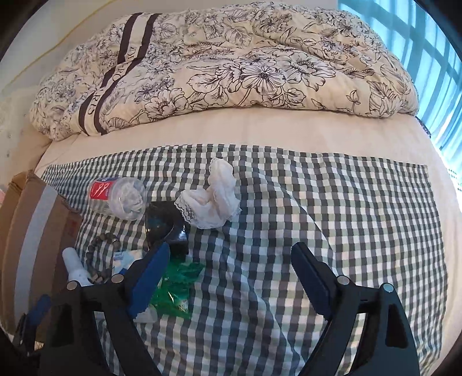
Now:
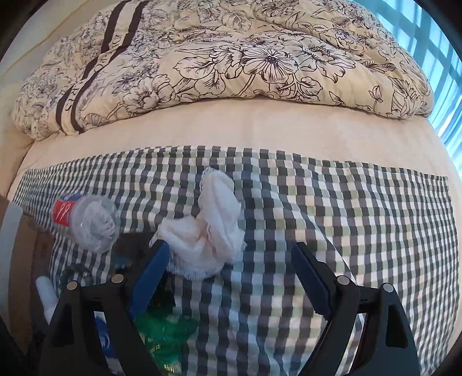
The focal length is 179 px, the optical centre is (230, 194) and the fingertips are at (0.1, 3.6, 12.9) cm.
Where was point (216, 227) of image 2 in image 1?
[219, 192]
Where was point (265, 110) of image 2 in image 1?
[260, 116]
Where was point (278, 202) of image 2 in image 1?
[264, 180]
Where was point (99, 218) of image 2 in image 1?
[131, 196]
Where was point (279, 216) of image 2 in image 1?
[264, 189]
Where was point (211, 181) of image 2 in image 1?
[216, 165]
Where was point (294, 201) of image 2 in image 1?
[276, 180]
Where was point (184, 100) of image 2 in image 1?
[196, 109]
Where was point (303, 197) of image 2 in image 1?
[283, 177]
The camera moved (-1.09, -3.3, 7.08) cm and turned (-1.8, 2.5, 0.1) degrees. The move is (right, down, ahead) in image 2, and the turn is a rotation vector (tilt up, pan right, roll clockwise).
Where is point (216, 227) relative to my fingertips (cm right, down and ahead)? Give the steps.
In image 1: (219, 192)
Lens distortion: small
Corrected for the turn = (219, 192) rotated by (1.8, -2.5, -0.1) degrees = (211, 186)
Shift in y = 186 − 227 = -41 px
Pixels from centre = 186 − 194 = -8 px
Depth = (focal length × move down − pixels from centre × move ahead) / shift = (179 × (-3.3) − (-8) × 7.08) / (-41) = (-590.7 − (-56.64)) / (-41) = -534.06 / (-41) = 13.0 cm
Right of the camera = (x − centre x) × depth / focal length = (216 − 230) × 13.0 / 179 = -1.0 cm
Down from the camera = (y − centre y) × depth / focal length = (227 − 194) × 13.0 / 179 = 2.4 cm
From the fingertips = (right, down, depth) − fingertips = (-1.0, 2.4, 13.0) − (0.1, 3.6, 12.9) = (-1.1, -1.2, 0.1) cm
Between the fingers? maybe
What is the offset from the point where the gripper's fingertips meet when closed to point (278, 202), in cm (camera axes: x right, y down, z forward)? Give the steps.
In image 1: (264, 180)
Lens distortion: small
Corrected for the turn = (264, 180) rotated by (1.8, -2.5, -0.1) degrees = (256, 174)
Shift in y = 174 − 202 = -28 px
Pixels from centre = 174 − 194 = -20 px
Depth = (focal length × move down − pixels from centre × move ahead) / shift = (179 × (-3.3) − (-20) × 7.08) / (-28) = (-590.7 − (-141.6)) / (-28) = -449.1 / (-28) = 16.0 cm
Right of the camera = (x − centre x) × depth / focal length = (278 − 230) × 16.0 / 179 = 4.3 cm
Down from the camera = (y − centre y) × depth / focal length = (202 − 194) × 16.0 / 179 = 0.7 cm
From the fingertips = (right, down, depth) − fingertips = (4.3, 0.7, 16.0) − (0.1, 3.6, 12.9) = (4.2, -2.9, 3.1) cm
Between the fingers? no
